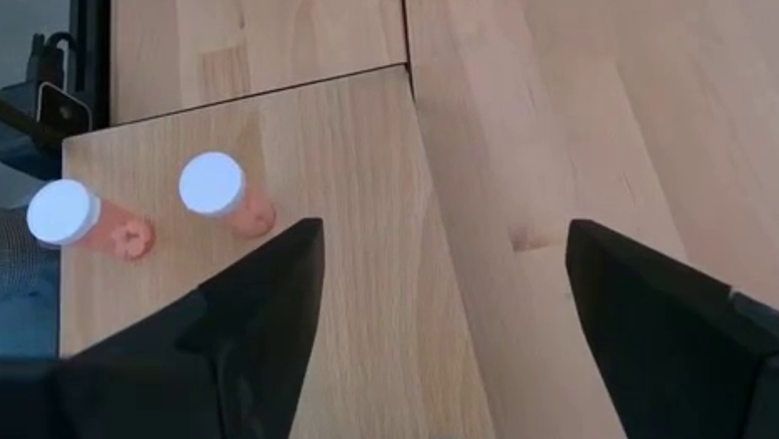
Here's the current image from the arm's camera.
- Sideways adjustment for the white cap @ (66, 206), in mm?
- left 151 millimetres
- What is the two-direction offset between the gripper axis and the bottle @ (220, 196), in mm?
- left 86 millimetres / down 40 millimetres
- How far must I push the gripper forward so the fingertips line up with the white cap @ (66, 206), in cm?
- approximately 10.4 centimetres
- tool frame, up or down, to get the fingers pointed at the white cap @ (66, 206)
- down
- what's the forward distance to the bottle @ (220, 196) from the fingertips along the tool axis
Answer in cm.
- approximately 10.4 centimetres
